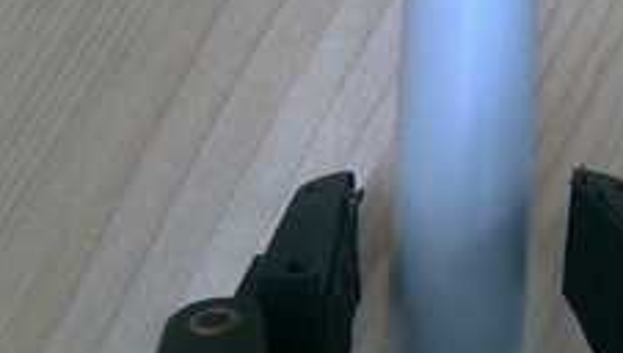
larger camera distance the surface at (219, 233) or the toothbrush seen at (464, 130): The surface at (219, 233).
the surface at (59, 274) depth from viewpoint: 135 mm.
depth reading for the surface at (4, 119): 139 mm.
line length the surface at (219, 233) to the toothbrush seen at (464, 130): 56 mm.
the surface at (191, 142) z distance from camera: 130 mm.
